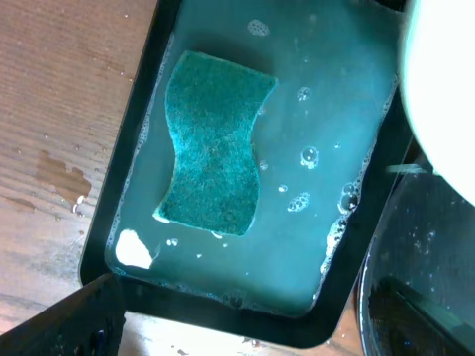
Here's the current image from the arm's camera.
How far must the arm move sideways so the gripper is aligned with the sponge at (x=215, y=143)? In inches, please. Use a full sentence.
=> Taken left-right from the claw, the sponge at (x=215, y=143) is located 0.8 inches to the left.
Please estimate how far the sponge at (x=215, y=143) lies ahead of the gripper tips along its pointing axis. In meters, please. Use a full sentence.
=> The axial distance from the jaws to the sponge at (x=215, y=143) is 0.132 meters.
